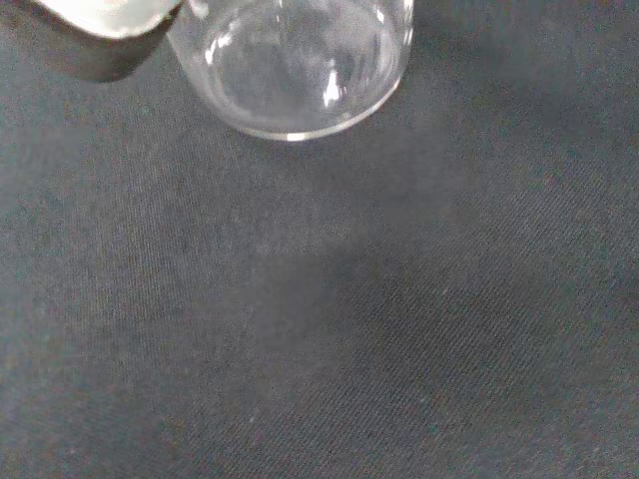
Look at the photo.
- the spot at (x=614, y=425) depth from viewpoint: 0.122 m.
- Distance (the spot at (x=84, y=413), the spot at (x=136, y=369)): 0.013 m.
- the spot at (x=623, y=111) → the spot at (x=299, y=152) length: 0.084 m.
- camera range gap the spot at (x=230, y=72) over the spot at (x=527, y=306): 0.025 m.
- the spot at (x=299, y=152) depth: 0.158 m.
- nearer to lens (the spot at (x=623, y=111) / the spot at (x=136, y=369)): The spot at (x=136, y=369).
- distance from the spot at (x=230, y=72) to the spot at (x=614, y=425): 0.121 m.
